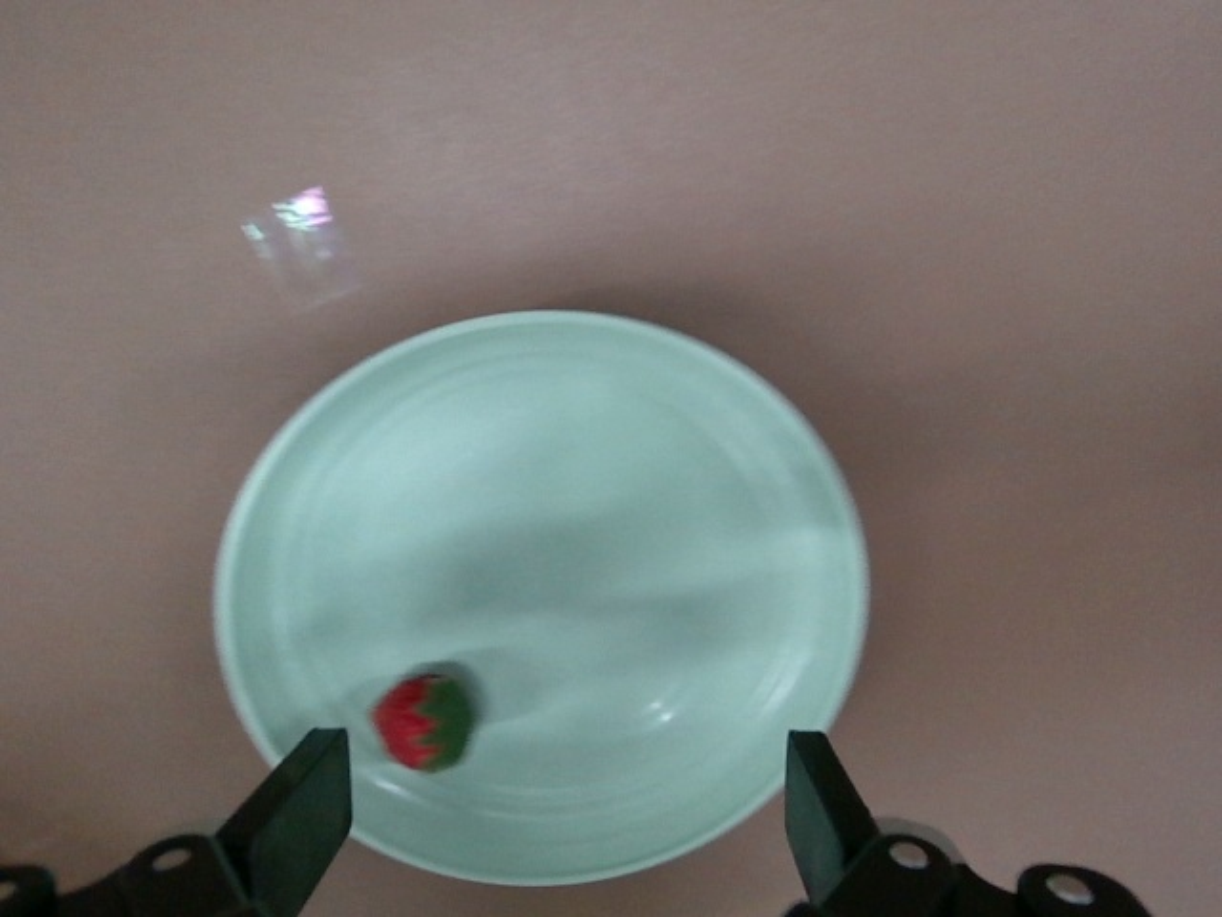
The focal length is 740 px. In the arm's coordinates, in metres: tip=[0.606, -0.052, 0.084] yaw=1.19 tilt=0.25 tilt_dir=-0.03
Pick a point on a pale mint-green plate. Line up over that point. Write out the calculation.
Pale mint-green plate: at (569, 507)
Going straight down, the gripper lands at: (561, 575)
Gap right in the image: about 0.003 m
Gap up in the image: about 0.024 m
Image right, in the arm's axes = (cos(yaw), sin(yaw)) = (cos(1.19), sin(1.19)) = (0.372, 0.928)
Image up, in the arm's axes = (-sin(yaw), cos(yaw)) = (-0.928, 0.372)
Move = gap right * image right + gap up * image up = 0.003 * (0.372, 0.928) + 0.024 * (-0.928, 0.372) = (-0.021, 0.012) m
Goal = tip + move = (0.606, -0.052) + (-0.021, 0.012) = (0.585, -0.040) m
Length of the move = sqrt((-0.021)^2 + 0.012^2) = 0.024 m
Lined up before moving (within 0.02 m)? 0.024 >= 0.02, so no
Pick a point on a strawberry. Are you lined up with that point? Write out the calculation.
Strawberry: at (422, 717)
Going straight down, the gripper lands at: (561, 575)
Gap right in the image: about -0.045 m
Gap up in the image: about -0.033 m
Image right, in the arm's axes = (cos(yaw), sin(yaw)) = (cos(1.19), sin(1.19)) = (0.372, 0.928)
Image up, in the arm's axes = (-sin(yaw), cos(yaw)) = (-0.928, 0.372)
Move = gap right * image right + gap up * image up = -0.045 * (0.372, 0.928) + (-0.033) * (-0.928, 0.372) = (0.014, -0.054) m
Goal = tip + move = (0.606, -0.052) + (0.014, -0.054) = (0.620, -0.106) m
Length of the move = sqrt(0.014^2 + (-0.054)^2) = 0.056 m
Lined up (within 0.02 m)? 0.056 >= 0.02, so no
